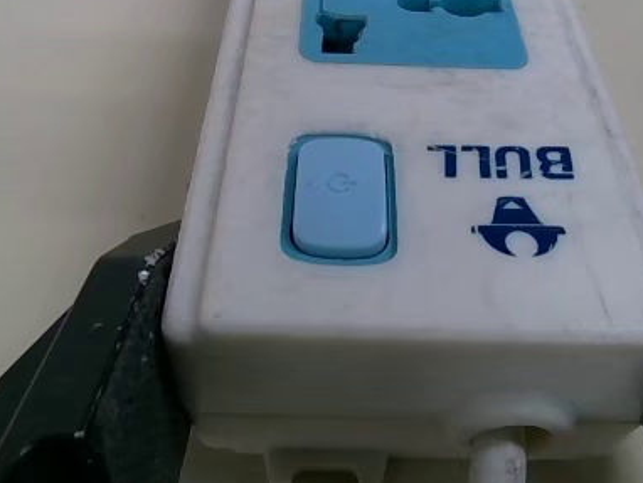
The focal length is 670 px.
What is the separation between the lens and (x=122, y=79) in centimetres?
14.6

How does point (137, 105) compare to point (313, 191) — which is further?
point (137, 105)

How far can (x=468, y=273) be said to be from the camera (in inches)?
2.88

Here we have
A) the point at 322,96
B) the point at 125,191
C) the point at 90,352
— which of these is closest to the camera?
the point at 90,352

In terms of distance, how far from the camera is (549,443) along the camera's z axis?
0.268ft

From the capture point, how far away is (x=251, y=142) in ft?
0.278

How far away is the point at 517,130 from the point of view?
8.6 cm

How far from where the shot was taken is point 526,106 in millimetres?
89

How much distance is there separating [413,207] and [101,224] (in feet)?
0.213

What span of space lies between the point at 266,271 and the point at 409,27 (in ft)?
0.160

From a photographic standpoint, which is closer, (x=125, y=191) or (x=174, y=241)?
(x=174, y=241)

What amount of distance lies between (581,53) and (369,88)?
34mm

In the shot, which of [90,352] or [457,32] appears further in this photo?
[457,32]

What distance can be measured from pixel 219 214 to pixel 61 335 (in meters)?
0.021

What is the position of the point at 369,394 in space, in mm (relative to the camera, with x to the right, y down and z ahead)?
(5, 17, 76)

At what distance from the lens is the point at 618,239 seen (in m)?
0.076

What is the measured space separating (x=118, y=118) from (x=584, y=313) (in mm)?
103

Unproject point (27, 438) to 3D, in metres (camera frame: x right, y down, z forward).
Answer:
(-0.026, 0.017, 0.060)

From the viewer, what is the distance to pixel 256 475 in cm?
9.6

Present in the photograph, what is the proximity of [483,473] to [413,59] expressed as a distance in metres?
0.056

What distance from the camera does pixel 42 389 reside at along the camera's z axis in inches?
2.47

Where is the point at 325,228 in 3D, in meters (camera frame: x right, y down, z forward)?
(0.000, -0.002, 0.075)

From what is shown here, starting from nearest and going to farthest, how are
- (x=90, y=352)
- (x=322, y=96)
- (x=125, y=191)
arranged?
(x=90, y=352) → (x=322, y=96) → (x=125, y=191)
